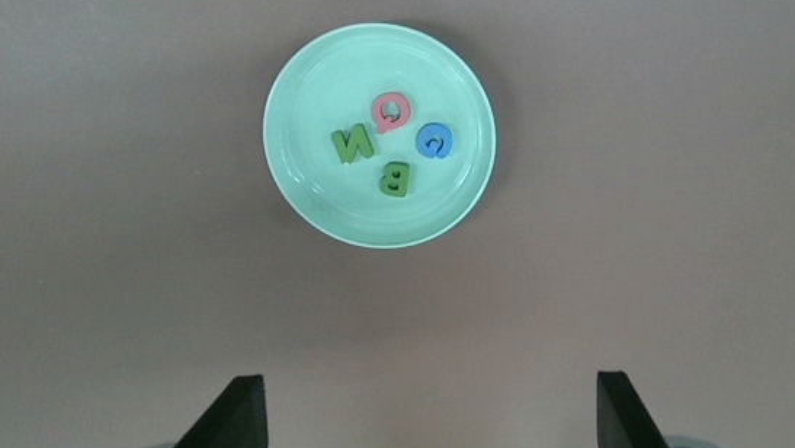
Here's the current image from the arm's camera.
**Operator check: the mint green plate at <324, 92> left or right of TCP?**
From what I can see, left.

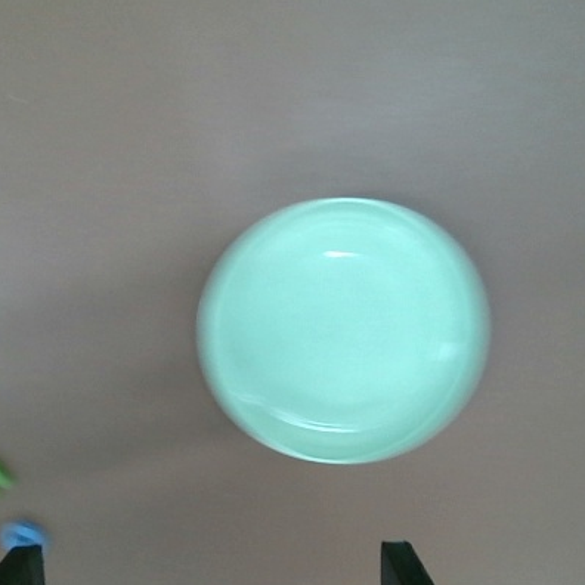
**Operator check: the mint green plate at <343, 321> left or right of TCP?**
From what I can see, right.

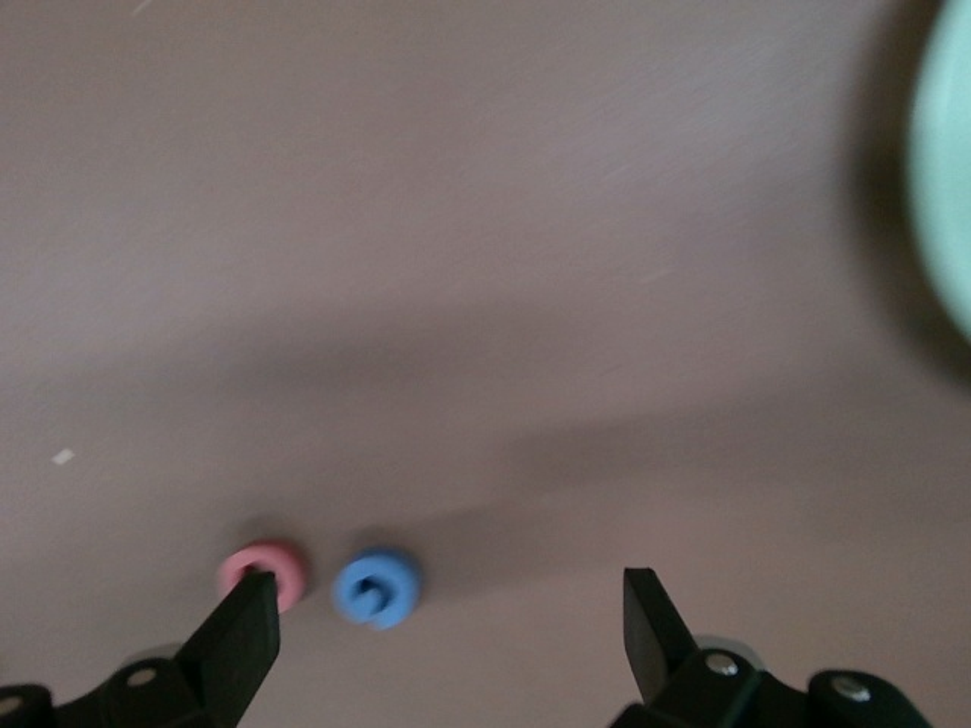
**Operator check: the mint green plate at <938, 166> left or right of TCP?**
From what I can see, right.

